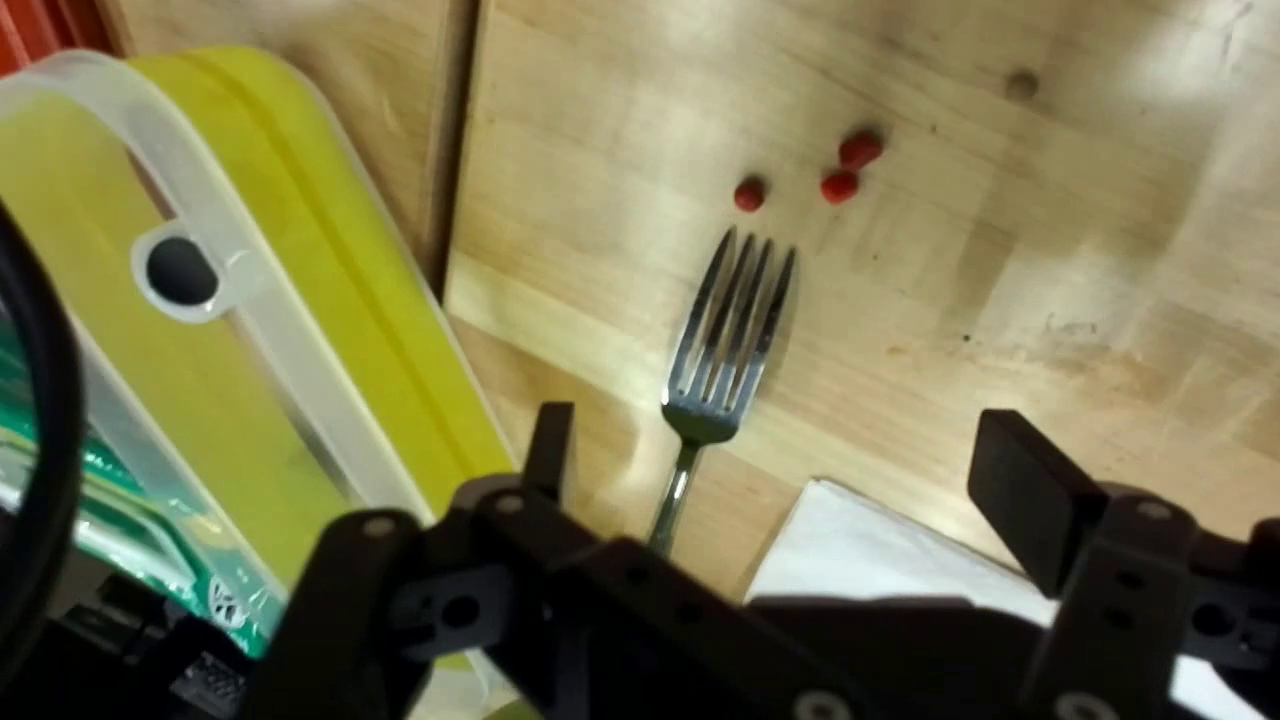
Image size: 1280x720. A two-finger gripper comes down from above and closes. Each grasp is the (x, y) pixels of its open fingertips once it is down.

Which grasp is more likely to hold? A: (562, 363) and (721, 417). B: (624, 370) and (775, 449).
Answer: B

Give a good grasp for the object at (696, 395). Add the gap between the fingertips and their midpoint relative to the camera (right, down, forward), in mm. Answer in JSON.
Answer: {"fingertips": [[624, 376], [788, 440]], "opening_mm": 57, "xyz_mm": [20, 15, 236]}

